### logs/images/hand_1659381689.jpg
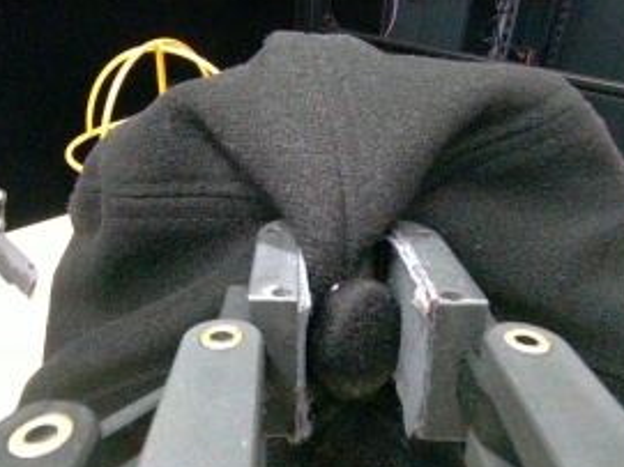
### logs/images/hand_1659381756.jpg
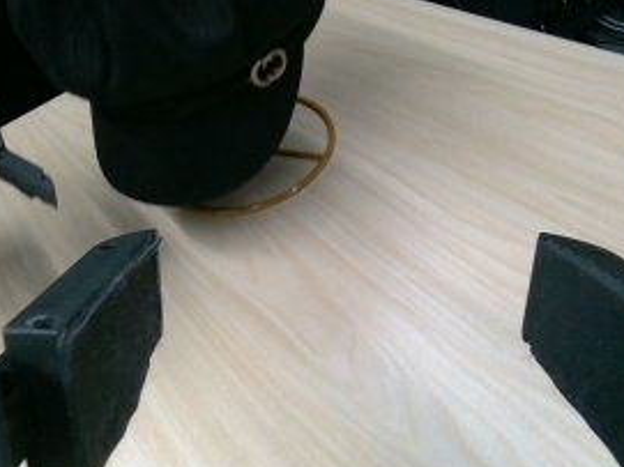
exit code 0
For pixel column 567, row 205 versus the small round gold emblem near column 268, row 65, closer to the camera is the small round gold emblem near column 268, row 65.
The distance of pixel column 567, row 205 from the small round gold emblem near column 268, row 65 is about 0.215 metres.
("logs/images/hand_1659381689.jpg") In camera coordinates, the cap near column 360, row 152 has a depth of 0.098 metres.
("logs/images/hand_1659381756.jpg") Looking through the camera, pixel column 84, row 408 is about 0.067 metres away.
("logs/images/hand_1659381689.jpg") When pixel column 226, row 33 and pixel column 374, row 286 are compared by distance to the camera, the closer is pixel column 374, row 286.
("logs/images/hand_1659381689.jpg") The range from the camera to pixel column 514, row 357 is 0.068 metres.
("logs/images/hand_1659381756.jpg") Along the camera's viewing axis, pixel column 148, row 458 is 0.276 metres out.
